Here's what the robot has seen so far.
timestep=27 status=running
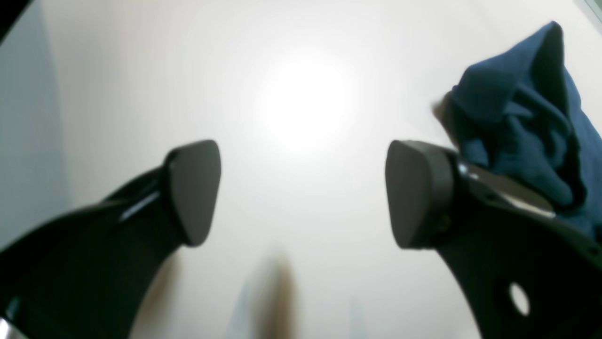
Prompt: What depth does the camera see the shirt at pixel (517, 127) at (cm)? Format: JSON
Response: {"answer_cm": 23.7}

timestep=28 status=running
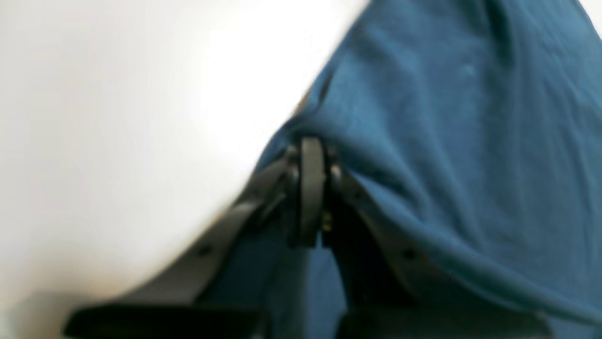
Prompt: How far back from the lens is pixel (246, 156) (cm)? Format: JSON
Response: {"answer_cm": 10.9}

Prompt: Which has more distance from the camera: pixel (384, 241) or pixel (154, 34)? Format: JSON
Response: {"answer": "pixel (154, 34)"}

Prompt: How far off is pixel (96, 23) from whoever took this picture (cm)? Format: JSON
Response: {"answer_cm": 9.3}

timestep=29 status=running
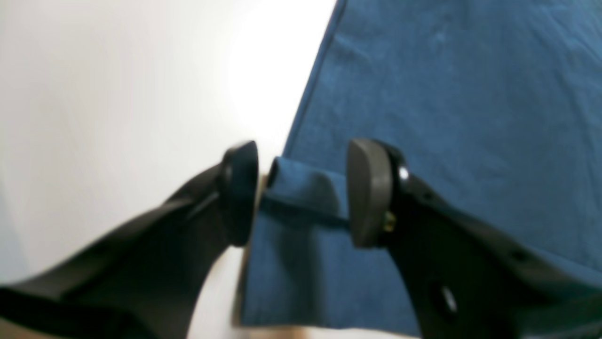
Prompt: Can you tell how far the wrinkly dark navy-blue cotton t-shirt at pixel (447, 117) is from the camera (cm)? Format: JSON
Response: {"answer_cm": 18.9}

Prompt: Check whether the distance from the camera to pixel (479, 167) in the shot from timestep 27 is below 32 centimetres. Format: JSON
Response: {"answer": true}

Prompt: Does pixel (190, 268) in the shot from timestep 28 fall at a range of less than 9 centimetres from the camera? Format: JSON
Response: {"answer": true}

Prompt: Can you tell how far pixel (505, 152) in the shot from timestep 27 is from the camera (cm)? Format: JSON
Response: {"answer_cm": 24.7}

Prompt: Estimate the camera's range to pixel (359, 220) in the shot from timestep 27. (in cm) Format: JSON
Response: {"answer_cm": 21.7}

